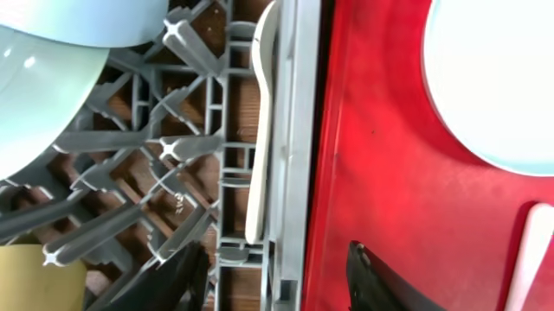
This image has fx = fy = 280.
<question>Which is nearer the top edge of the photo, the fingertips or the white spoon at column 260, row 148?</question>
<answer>the white spoon at column 260, row 148</answer>
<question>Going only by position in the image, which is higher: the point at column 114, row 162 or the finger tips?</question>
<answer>the point at column 114, row 162</answer>
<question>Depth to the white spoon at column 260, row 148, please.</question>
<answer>7 inches</answer>
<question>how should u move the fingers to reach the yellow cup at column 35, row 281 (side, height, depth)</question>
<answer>left by 5 inches; down by 2 inches; forward by 1 inch</answer>
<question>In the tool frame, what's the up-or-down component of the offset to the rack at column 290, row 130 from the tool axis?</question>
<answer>up by 1 inch</answer>
